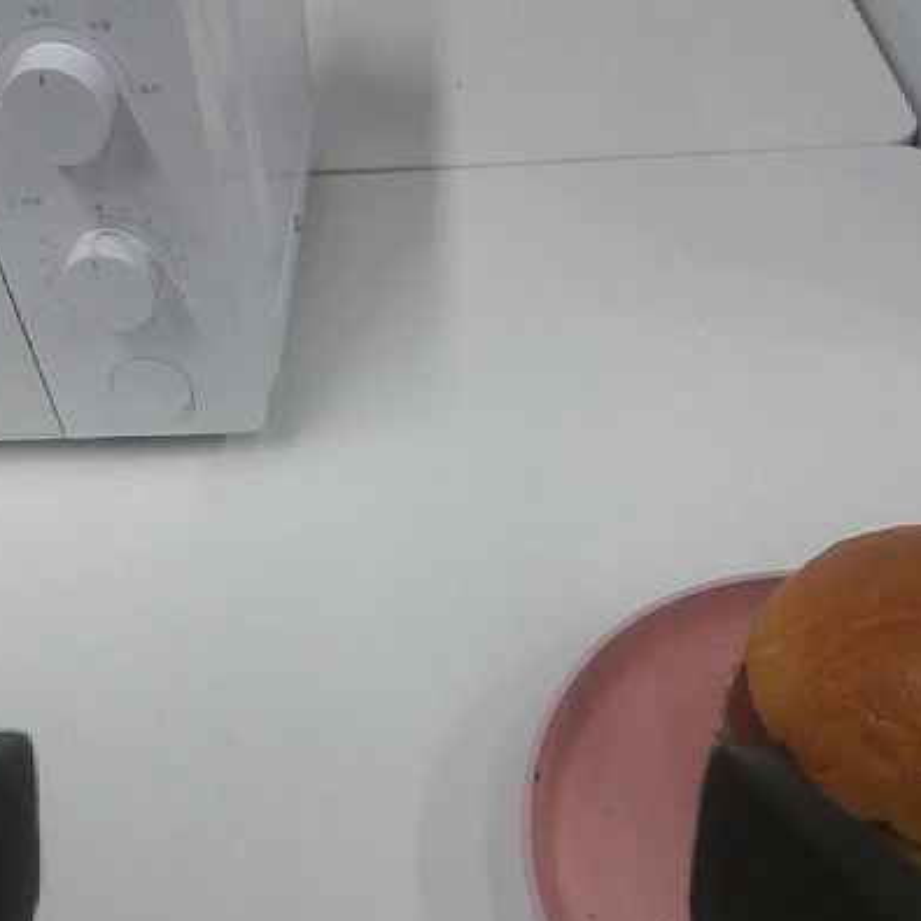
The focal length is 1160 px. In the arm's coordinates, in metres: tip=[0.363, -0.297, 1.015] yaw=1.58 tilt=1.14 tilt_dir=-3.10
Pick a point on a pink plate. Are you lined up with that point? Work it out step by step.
Pink plate: at (609, 817)
Where the gripper would land if lowered vertically: below the image
Gap right in the image: about 0.066 m
Gap up in the image: about 0.137 m
Image right, in the arm's axes = (cos(yaw), sin(yaw)) = (cos(1.58), sin(1.58)) = (-0.009, 1.000)
Image up, in the arm's axes = (-sin(yaw), cos(yaw)) = (-1.000, -0.009)
Move = gap right * image right + gap up * image up = 0.066 * (-0.009, 1.000) + 0.137 * (-1.000, -0.009) = (-0.138, 0.065) m
Target = tip + move = (0.363, -0.297) + (-0.138, 0.065) = (0.225, -0.232) m
Length of the move = sqrt((-0.138)^2 + 0.065^2) = 0.153 m
Lined up (within 0.02 m)? 0.153 >= 0.02, so no
